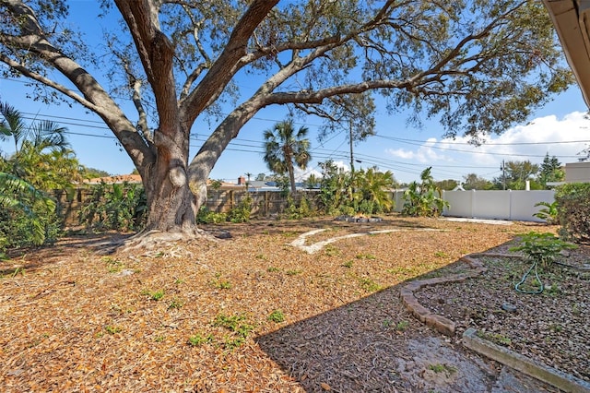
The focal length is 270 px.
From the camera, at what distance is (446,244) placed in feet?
19.6

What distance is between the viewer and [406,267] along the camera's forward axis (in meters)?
4.27

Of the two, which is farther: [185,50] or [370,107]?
[370,107]

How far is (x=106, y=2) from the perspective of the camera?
627cm

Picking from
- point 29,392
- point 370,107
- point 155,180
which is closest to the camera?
point 29,392

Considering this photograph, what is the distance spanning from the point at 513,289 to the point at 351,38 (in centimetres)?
570

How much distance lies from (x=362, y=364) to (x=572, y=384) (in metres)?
1.27

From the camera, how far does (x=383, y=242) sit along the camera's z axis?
20.3 ft

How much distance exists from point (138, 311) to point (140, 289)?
0.57 meters

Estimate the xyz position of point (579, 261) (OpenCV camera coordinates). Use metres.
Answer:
(4.30, 0.98, 4.14)

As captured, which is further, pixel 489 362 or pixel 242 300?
pixel 242 300

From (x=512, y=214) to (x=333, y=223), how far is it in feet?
23.3

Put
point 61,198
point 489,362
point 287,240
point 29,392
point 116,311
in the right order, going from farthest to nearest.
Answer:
point 61,198
point 287,240
point 116,311
point 489,362
point 29,392

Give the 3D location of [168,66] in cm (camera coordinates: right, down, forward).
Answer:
(-195, -199, 423)

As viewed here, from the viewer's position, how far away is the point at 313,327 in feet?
8.24

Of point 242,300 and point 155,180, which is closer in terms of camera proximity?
point 242,300

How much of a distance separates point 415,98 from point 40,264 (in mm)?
9752

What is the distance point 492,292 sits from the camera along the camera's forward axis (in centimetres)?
314

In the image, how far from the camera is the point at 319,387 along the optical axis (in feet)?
5.90

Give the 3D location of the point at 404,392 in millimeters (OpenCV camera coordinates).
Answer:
(690, 1238, 1734)

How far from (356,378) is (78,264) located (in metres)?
4.27

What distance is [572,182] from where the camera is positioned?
280 inches

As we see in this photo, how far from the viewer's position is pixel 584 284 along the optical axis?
3242mm
